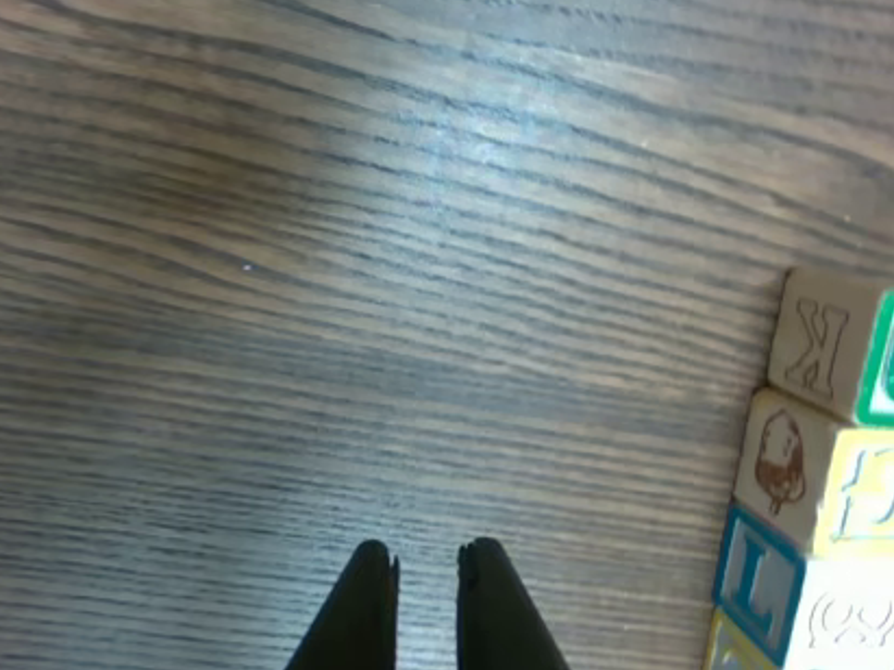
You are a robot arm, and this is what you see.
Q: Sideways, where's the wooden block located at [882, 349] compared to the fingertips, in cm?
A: right by 9.6 cm
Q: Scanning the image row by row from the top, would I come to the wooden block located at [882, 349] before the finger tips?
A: yes
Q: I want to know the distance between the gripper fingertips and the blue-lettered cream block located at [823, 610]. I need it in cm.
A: about 11.5 cm
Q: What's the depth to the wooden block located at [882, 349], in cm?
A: about 14.5 cm
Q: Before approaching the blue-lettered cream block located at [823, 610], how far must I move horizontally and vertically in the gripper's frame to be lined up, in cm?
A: right by 9.2 cm, down by 5.4 cm
